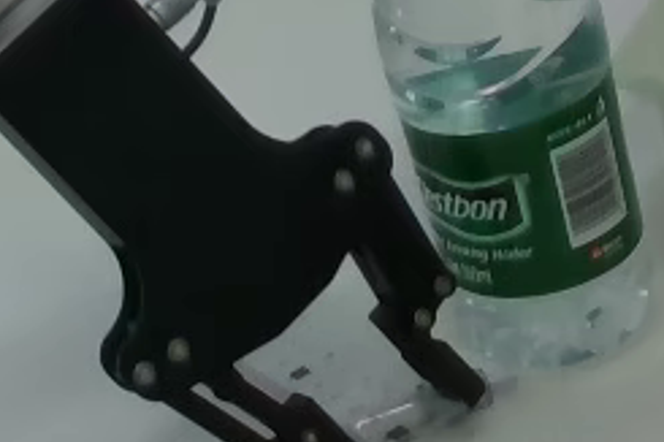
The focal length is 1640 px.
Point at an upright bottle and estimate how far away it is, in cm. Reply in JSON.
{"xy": [500, 79], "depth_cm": 42.0}
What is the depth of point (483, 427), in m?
0.458
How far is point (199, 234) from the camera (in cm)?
38.0
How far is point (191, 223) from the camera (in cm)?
37.9
